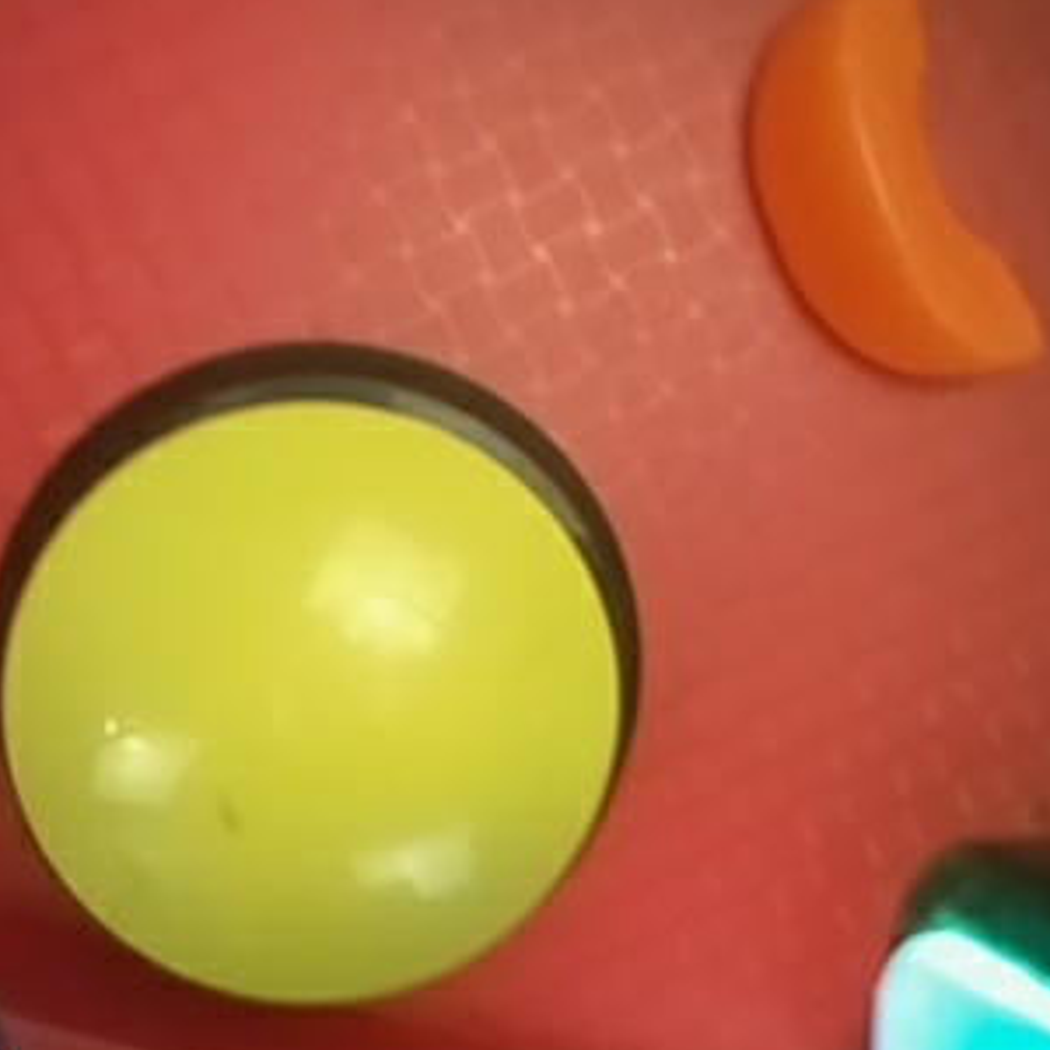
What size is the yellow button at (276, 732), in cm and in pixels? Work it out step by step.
Actual size: about 6.9 cm
Edges: (95, 914), (526, 483)
Size in the image = sqrt((526 - 95)^2 + (914 - 483)^2) = 610 px
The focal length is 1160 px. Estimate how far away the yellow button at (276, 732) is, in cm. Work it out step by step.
Depth = focal length * actual size / size in the image = 1160 * 6.9 / 610 = 13.1 cm
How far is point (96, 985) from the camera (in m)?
0.158
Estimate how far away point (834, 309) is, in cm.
15.7
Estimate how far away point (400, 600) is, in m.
0.127
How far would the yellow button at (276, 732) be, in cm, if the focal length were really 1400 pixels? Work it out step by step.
Depth = focal length * actual size / size in the image = 1400 * 6.9 / 610 = 15.8 cm
